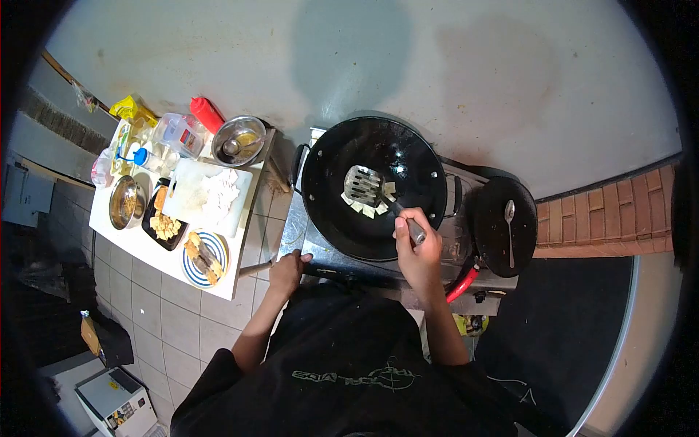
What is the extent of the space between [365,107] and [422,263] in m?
0.397

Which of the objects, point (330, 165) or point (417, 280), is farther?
point (330, 165)

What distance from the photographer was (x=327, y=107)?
54.6cm

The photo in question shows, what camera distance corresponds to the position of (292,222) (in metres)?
0.655

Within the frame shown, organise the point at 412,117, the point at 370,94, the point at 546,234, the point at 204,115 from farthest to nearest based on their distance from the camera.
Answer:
1. the point at 546,234
2. the point at 204,115
3. the point at 412,117
4. the point at 370,94

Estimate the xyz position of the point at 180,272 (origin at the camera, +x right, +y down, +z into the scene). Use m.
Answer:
(-0.560, 0.192, 0.591)

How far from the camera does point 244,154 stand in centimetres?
67.8

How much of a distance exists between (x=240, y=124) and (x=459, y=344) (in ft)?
2.735

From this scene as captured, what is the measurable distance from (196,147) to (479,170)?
0.971m

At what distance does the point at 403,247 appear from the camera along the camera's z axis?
0.315 meters

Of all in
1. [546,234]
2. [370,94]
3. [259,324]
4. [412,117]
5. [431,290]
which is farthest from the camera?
[546,234]

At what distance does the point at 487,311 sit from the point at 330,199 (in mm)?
702

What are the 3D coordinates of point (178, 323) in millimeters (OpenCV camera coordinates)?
(-1216, 784, 1153)

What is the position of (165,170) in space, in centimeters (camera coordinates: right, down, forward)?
(-69.0, -17.4, 64.0)

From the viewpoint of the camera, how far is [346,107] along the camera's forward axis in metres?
0.529

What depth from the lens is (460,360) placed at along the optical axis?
0.319 meters

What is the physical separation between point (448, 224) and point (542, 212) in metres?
0.541

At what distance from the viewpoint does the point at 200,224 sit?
55.5cm

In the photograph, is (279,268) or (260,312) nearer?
(260,312)

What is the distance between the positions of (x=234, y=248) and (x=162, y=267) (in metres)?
0.329

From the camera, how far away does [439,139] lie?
55.5 cm

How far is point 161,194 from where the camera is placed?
610 mm

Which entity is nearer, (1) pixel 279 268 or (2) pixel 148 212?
(1) pixel 279 268
